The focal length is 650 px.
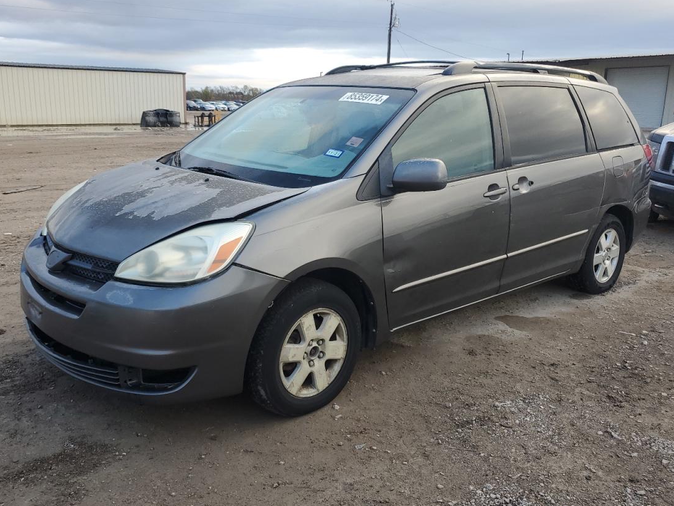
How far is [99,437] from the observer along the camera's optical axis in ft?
10.5

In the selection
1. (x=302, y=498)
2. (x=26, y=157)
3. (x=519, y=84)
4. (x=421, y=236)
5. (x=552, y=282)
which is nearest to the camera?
(x=302, y=498)

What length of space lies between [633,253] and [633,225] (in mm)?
1857

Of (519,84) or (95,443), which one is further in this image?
(519,84)

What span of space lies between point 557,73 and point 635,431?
118 inches

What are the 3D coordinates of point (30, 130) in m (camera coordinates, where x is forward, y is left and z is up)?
(33.23, 15.79, 6.33)

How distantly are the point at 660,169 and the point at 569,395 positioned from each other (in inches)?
213

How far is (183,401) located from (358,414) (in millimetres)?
988

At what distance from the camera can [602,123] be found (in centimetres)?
532

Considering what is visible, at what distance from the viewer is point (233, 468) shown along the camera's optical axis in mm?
3001

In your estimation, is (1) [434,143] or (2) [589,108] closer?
(1) [434,143]

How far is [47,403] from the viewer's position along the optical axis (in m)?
3.47

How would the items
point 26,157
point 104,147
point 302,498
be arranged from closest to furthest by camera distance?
point 302,498 < point 26,157 < point 104,147

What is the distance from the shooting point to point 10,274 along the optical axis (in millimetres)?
5640

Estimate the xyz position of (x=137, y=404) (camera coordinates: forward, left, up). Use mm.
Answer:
(3317, 1021, -773)

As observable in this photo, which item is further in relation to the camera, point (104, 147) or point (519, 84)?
point (104, 147)

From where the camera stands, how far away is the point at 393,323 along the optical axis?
12.4ft

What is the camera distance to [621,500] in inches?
112

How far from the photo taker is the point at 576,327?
491 cm

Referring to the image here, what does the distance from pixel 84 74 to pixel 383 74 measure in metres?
36.2

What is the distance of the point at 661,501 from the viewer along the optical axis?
112 inches

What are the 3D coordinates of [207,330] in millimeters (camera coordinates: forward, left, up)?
(2913, 581, -347)

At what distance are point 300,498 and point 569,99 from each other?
3754mm
